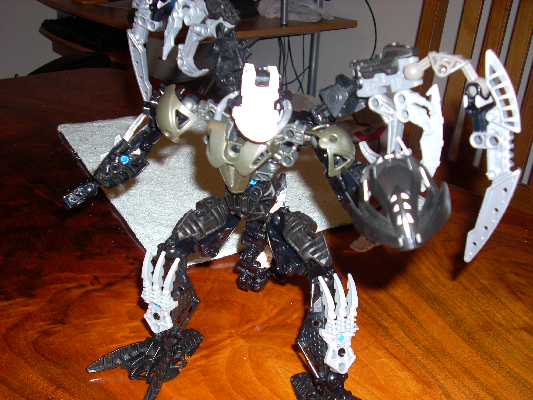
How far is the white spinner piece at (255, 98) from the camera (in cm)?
32.6
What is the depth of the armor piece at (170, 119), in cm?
38.0
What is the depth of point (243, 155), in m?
0.333
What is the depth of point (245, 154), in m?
0.333
